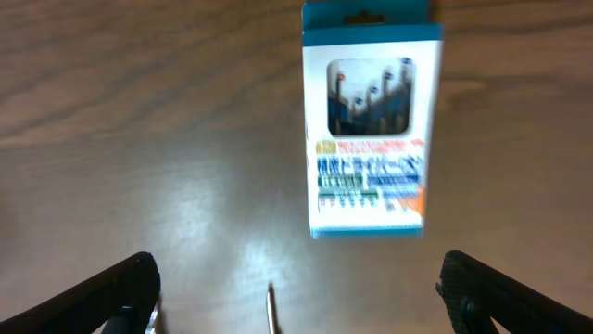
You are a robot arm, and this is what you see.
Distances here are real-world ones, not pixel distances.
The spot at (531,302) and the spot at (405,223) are 14.1 centimeters apart.
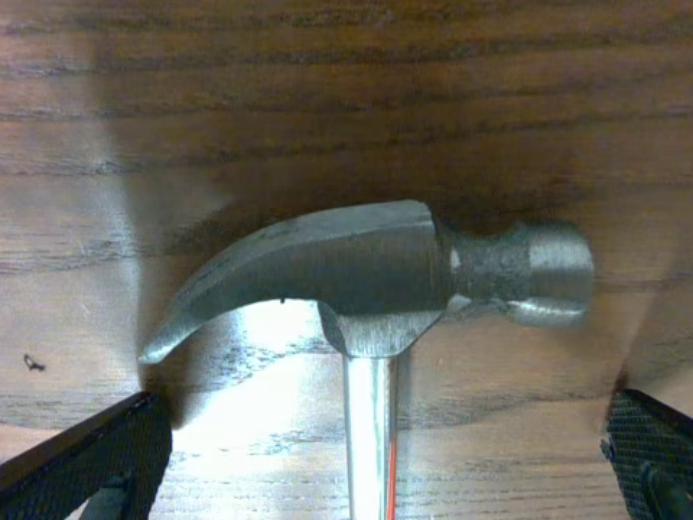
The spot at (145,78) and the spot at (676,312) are 9.6 centimeters apart.
